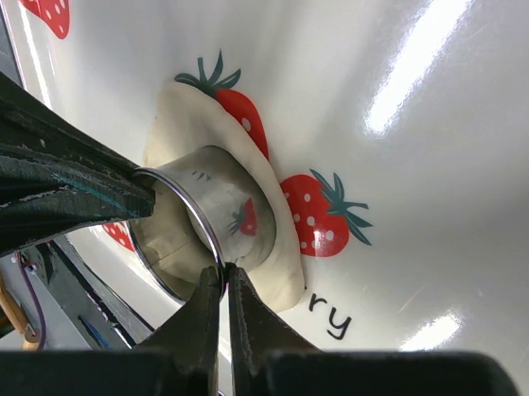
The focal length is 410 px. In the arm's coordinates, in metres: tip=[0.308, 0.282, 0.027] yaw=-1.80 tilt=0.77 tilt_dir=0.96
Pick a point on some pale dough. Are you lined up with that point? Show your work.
Pale dough: at (193, 125)
Going straight down, the gripper lands at: (259, 252)
Error right in the picture ≈ -0.042 m
Error up in the picture ≈ 0.039 m
Picture right, in the arm's axes = (cos(yaw), sin(yaw)) = (cos(-1.80), sin(-1.80)) = (-0.227, -0.974)
Picture up, in the arm's axes = (-sin(yaw), cos(yaw)) = (0.974, -0.227)
Move = error right × picture right + error up × picture up = -0.042 × (-0.227, -0.974) + 0.039 × (0.974, -0.227) = (0.048, 0.032) m
Goal = tip + move = (0.308, 0.282) + (0.048, 0.032) = (0.356, 0.314) m
Length of the move = √(0.048² + 0.032²) = 0.058 m
Lined up (within 0.02 m)? 0.058 ≥ 0.02, so no
